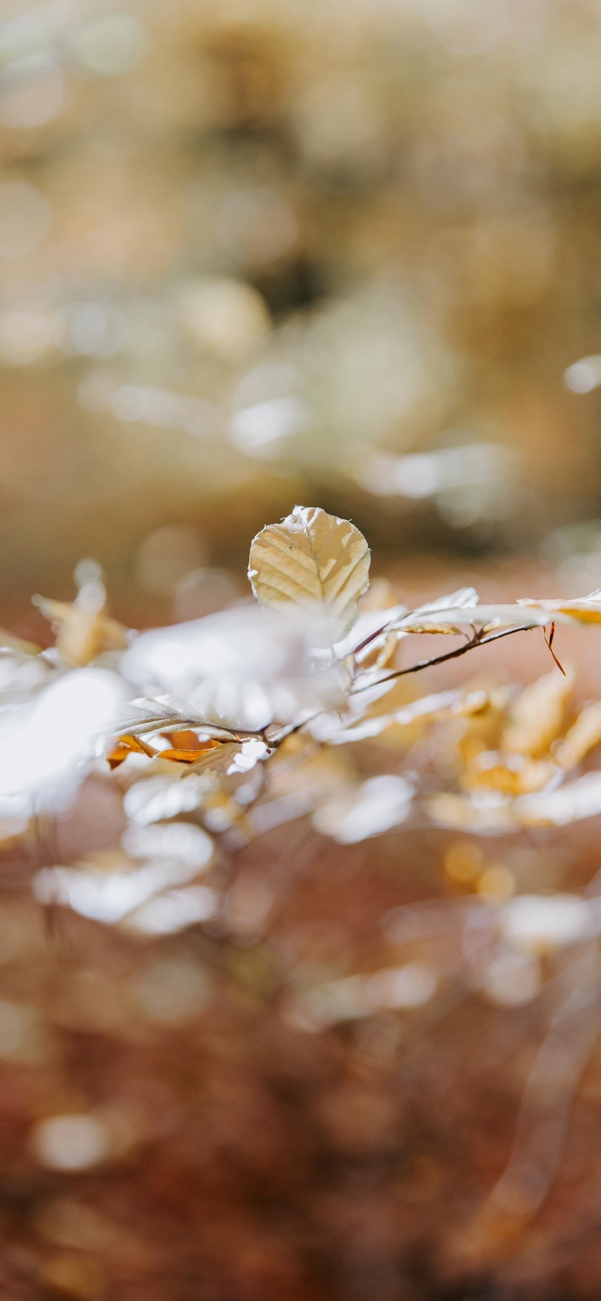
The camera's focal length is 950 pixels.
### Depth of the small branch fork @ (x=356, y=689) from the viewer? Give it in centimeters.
39.4

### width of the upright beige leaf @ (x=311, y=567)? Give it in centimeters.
5.0

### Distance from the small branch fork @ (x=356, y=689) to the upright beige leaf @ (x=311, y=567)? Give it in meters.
0.054

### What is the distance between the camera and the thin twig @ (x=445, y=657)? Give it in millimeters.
376

